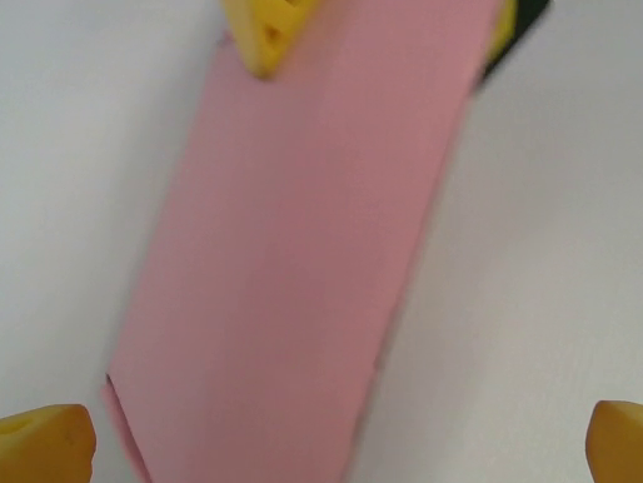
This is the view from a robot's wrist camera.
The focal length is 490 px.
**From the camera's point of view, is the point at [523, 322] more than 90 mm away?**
yes

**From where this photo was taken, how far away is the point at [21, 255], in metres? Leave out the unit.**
0.276

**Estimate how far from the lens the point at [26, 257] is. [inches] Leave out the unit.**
10.8

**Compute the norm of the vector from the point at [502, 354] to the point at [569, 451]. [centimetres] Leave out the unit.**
4.3

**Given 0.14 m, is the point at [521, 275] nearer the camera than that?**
no

